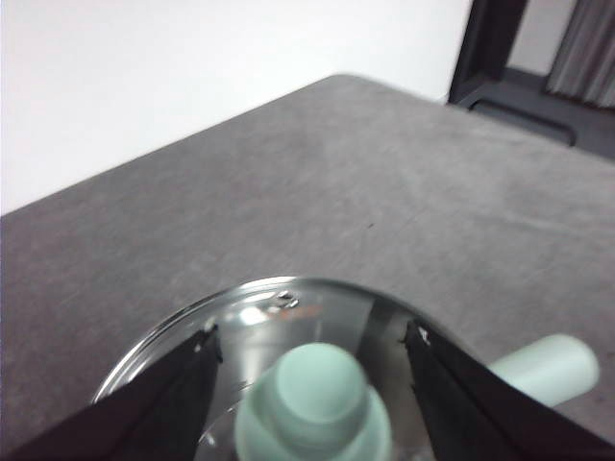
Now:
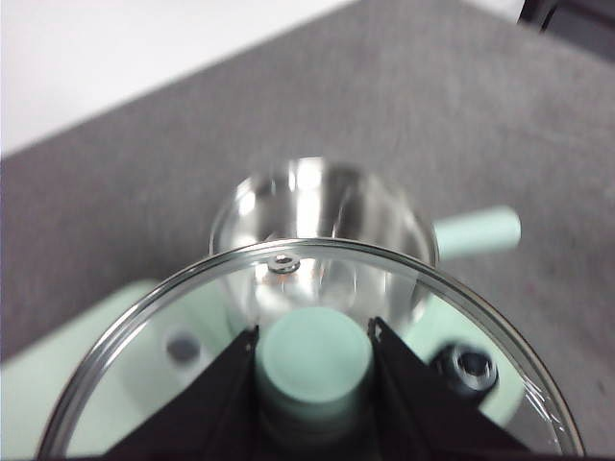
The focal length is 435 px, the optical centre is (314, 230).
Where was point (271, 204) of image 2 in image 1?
hidden
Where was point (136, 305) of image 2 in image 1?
moved
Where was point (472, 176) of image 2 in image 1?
[461, 278]
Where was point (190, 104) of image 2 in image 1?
[89, 213]
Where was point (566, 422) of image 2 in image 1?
moved
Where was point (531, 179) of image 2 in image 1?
[529, 275]
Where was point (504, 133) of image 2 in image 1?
[481, 223]
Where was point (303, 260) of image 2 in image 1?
moved
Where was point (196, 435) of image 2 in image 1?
on the gripper
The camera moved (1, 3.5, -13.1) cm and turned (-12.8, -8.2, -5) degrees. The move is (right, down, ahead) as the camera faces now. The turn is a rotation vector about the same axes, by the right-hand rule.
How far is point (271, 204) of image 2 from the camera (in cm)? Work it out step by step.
Match in image 1: hidden, so can't triangulate
Estimated depth ~ 33.7 cm
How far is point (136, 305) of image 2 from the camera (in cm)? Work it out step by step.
Match in image 1: it moved, so can't triangulate
Estimated depth ~ 16.7 cm
